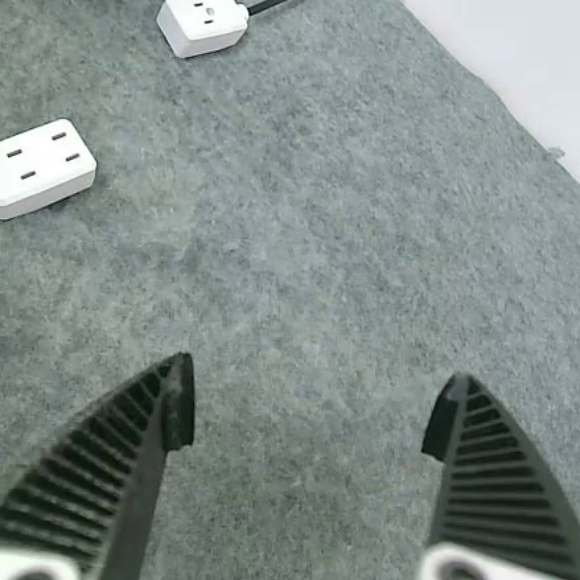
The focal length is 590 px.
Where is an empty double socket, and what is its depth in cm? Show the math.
Position in the image: (33, 168)
Endpoints: (18, 133), (47, 204)
Apparent size = √((47 - 18)² + (204 - 133)²) = 77 px
True size ≈ 3.3 cm
Distance = focal length · true size / apparent size = 590 · 3.3 / 77 = 25.3 cm
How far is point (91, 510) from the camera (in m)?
0.083
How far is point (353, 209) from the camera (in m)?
0.377
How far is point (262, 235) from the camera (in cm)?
33.4
